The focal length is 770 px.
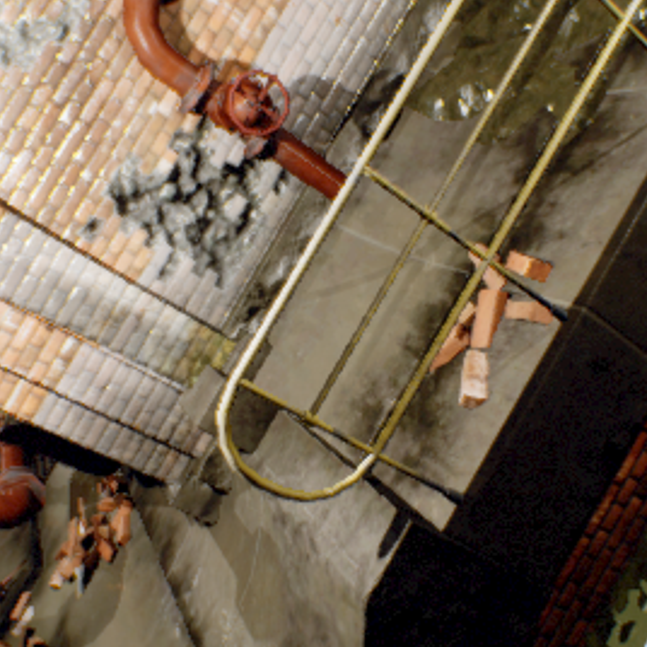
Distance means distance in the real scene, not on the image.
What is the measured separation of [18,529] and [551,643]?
321 inches

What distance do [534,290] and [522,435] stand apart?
2.61ft

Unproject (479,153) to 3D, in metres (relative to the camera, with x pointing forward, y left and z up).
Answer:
(4.82, -0.97, 1.06)

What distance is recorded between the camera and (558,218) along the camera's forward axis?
4.11 meters

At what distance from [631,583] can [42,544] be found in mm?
7560

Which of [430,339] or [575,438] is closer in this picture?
[575,438]

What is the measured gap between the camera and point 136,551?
7.04 m

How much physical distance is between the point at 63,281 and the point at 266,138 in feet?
5.10

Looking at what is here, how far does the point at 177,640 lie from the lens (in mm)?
5622

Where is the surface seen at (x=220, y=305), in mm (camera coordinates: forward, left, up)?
(5351, 709, 124)

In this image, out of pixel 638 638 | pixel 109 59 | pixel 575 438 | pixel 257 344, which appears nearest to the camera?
pixel 257 344

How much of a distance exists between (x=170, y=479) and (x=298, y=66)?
301 cm

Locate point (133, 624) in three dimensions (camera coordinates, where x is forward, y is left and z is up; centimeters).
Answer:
(634, 156, -248)

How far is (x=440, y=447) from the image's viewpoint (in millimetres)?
3971

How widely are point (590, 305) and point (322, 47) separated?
9.01 feet

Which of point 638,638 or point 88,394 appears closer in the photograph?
point 638,638

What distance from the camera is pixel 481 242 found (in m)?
4.39

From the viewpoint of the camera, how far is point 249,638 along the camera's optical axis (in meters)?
4.60

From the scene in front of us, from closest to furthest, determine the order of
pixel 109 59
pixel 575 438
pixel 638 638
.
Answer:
pixel 575 438
pixel 638 638
pixel 109 59

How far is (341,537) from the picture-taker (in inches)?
150

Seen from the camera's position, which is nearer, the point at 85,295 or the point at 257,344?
the point at 257,344

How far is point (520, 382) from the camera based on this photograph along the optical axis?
3731 millimetres

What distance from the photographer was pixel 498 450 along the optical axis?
3.62 m
